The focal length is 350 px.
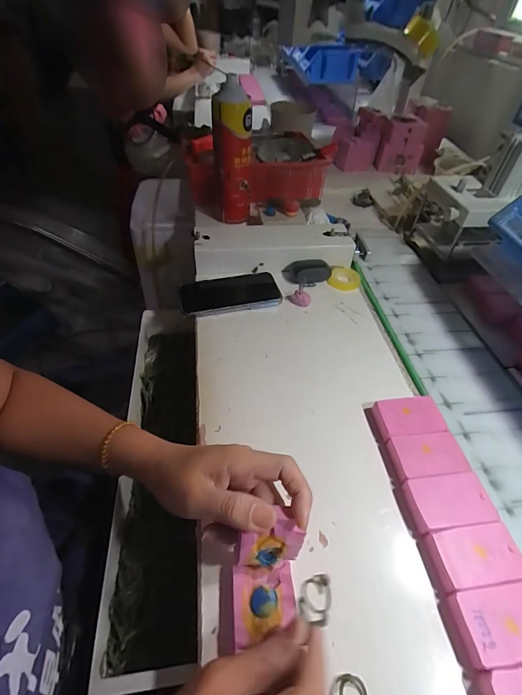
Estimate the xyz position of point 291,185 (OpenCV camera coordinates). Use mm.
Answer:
(63, -327, 711)

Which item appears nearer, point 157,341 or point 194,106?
point 157,341

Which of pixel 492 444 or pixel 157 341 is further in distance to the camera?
pixel 157 341

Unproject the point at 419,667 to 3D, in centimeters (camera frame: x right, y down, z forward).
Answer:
(11.4, 23.1, 25.4)

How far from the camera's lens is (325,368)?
16.97 inches

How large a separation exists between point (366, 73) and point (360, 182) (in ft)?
2.02

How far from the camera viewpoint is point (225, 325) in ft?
1.58

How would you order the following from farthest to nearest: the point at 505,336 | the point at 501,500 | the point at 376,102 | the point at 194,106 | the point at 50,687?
the point at 194,106 → the point at 376,102 → the point at 505,336 → the point at 501,500 → the point at 50,687

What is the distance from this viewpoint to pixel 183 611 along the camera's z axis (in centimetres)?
32.1

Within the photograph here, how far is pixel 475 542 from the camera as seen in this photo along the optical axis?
0.954ft

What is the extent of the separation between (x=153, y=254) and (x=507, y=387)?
2.327 feet

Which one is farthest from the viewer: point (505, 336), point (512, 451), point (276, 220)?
point (276, 220)

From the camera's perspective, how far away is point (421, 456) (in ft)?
1.12

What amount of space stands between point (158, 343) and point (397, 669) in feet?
1.58

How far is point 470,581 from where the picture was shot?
0.896 feet

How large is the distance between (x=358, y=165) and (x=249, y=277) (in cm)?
60.2

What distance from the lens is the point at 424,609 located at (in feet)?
0.91

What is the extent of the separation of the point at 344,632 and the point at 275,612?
0.06m

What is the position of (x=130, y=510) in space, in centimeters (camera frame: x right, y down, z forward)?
(-14.8, 18.5, 39.9)

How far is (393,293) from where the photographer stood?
53.2cm

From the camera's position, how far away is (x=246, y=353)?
17.74 inches

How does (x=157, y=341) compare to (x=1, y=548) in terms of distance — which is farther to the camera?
(x=157, y=341)

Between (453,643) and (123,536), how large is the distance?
31.0 centimetres
